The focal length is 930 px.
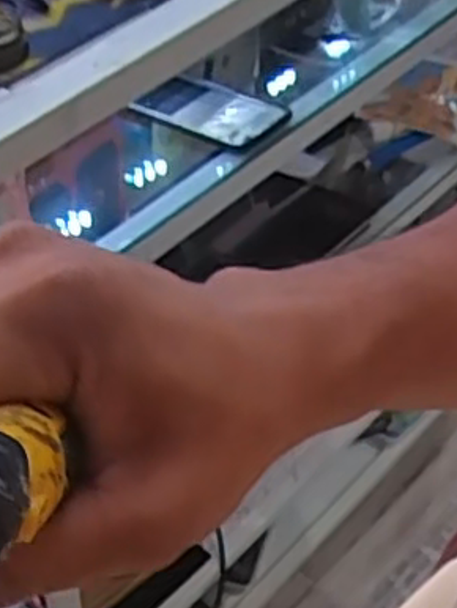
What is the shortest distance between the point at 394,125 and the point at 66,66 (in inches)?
31.28

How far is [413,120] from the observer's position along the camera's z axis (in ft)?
4.076

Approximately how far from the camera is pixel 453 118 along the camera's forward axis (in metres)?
1.282

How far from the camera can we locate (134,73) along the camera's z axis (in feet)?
1.733

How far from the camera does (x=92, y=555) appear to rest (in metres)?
0.196

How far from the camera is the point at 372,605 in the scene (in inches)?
55.92

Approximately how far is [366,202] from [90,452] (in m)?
1.243

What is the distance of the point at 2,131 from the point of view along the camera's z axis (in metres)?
0.472

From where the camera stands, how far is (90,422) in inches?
7.98

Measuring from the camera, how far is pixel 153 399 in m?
0.205

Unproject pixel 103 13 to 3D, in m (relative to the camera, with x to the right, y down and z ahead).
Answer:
(-0.072, -0.163, 0.545)

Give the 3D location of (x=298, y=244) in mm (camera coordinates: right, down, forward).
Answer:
(103, -85, 1424)

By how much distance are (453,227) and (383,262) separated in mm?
43

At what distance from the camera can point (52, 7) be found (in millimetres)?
545

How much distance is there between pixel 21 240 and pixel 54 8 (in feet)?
1.206

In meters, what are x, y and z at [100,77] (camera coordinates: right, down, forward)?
(-0.069, -0.119, 0.509)
